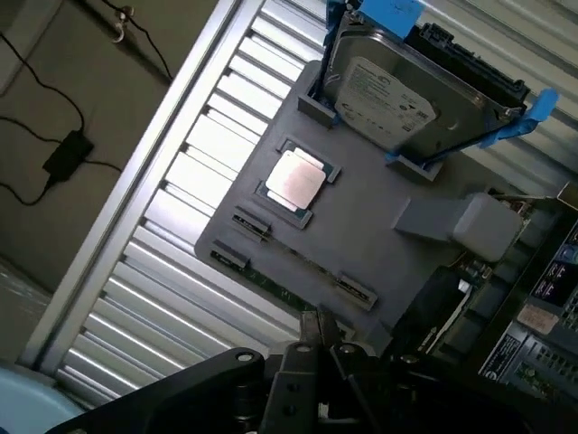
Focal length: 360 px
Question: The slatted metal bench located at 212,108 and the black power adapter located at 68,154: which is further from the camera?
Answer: The black power adapter.

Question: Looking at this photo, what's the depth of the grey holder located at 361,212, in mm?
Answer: 321 mm.

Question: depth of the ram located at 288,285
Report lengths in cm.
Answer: 32.5 cm.

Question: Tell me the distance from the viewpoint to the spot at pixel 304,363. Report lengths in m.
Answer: 0.100 m.

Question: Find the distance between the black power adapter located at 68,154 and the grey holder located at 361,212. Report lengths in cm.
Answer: 115.8 cm.

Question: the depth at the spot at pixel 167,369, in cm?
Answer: 33.5 cm.

